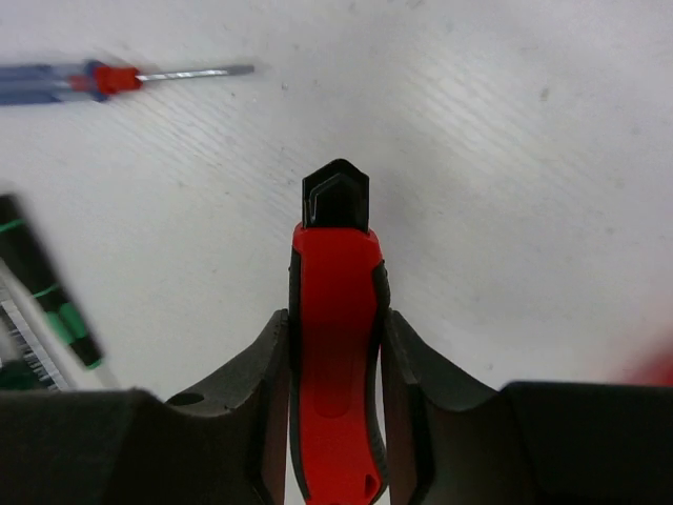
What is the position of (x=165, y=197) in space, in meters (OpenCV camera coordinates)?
(-0.090, -0.030, 0.212)

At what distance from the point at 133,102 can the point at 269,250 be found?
9.6 centimetres

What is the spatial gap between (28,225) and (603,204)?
29.5 centimetres

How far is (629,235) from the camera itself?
19.8 centimetres

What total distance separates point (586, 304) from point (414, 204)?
105 mm

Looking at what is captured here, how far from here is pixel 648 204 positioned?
0.630 ft

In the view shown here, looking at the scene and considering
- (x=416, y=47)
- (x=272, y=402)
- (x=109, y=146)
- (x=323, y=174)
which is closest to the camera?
(x=272, y=402)

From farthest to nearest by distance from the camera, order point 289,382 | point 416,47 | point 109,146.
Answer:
point 109,146 → point 416,47 → point 289,382

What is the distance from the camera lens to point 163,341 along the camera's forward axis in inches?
9.62

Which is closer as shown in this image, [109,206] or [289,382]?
[289,382]

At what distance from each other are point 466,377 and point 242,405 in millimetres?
46

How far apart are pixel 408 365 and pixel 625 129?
0.164 metres

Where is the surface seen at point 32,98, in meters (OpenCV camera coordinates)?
(-0.147, -0.074, 0.194)

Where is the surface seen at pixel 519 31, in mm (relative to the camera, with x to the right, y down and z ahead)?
(75, -94, 172)

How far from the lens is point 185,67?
0.618 ft

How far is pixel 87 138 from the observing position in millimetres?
204

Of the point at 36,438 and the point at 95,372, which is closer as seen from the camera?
the point at 36,438

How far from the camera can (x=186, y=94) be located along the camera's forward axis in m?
0.192

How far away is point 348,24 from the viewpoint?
0.579 feet

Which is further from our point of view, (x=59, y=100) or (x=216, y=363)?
(x=216, y=363)

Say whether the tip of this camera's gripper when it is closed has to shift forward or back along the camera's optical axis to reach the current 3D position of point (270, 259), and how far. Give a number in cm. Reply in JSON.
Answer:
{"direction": "forward", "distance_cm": 7.0}

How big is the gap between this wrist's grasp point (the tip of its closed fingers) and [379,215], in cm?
7.4

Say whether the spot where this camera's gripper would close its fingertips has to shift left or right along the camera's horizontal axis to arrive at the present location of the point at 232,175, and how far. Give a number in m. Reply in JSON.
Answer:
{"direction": "left", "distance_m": 0.052}

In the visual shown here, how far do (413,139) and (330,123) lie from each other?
0.128 feet

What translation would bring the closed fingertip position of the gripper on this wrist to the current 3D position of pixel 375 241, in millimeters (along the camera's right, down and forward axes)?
(12, -27, -26)

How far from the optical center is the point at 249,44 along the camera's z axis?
183mm

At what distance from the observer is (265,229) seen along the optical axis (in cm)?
21.3
